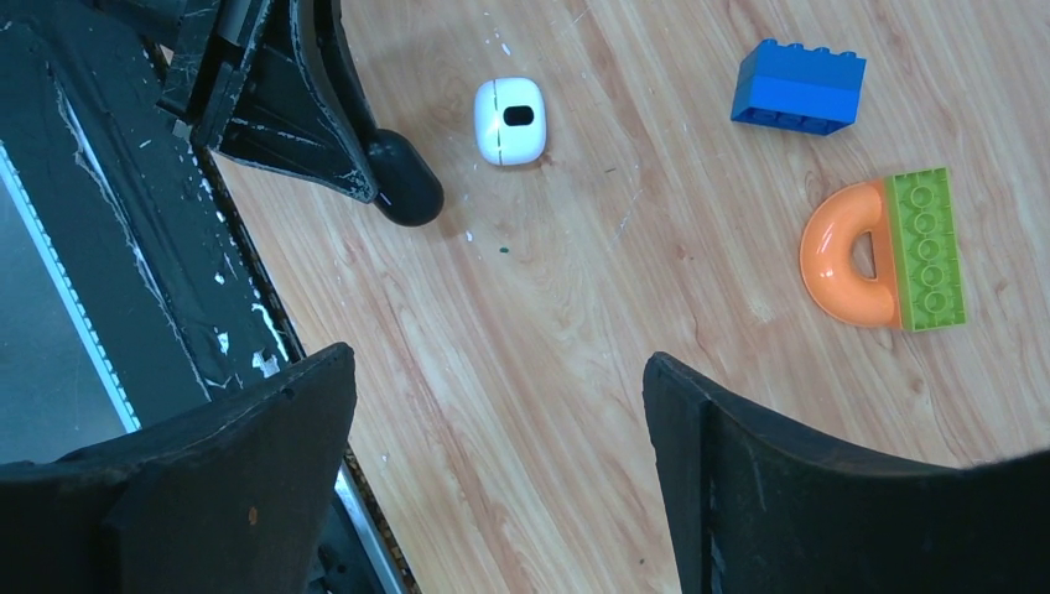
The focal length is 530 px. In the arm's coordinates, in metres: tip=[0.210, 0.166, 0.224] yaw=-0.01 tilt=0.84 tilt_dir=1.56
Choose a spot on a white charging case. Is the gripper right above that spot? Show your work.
White charging case: pixel (508, 99)
Going straight down, the gripper lands at: (513, 310)
Gap right in the picture ≈ -0.002 m
Gap up in the picture ≈ 0.132 m
Picture right, in the arm's axes = (cos(yaw), sin(yaw)) = (cos(-0.01), sin(-0.01)) = (1.000, -0.010)
Picture up, in the arm's axes = (-sin(yaw), cos(yaw)) = (0.010, 1.000)
Move = gap right * picture right + gap up * picture up = -0.002 * (1.000, -0.010) + 0.132 * (0.010, 1.000) = (-0.001, 0.132) m
Target = tip + move = (0.210, 0.166) + (-0.001, 0.132) = (0.209, 0.298) m
Distance to move = sqrt((-0.001)^2 + 0.132^2) = 0.132 m
Lined up (within 0.02 m)? 0.132 >= 0.02, so no
